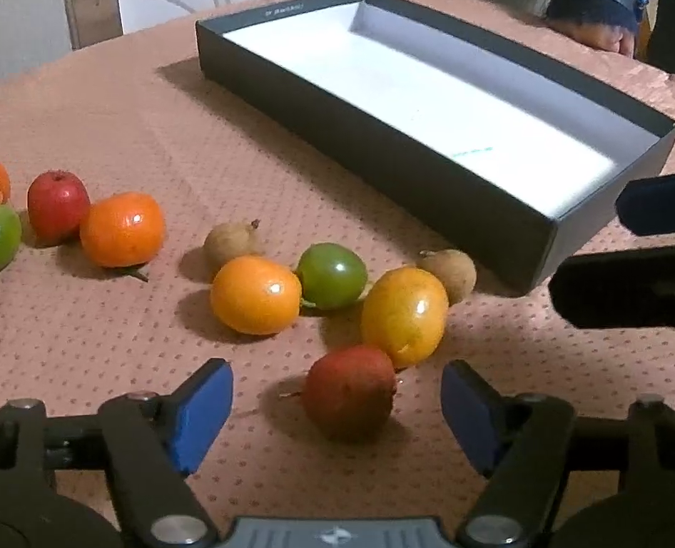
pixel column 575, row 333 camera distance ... 21.0cm
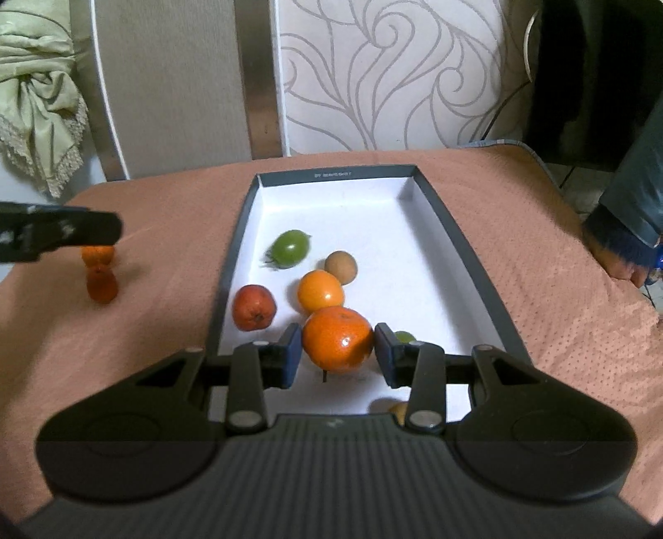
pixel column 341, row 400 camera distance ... 16.8cm
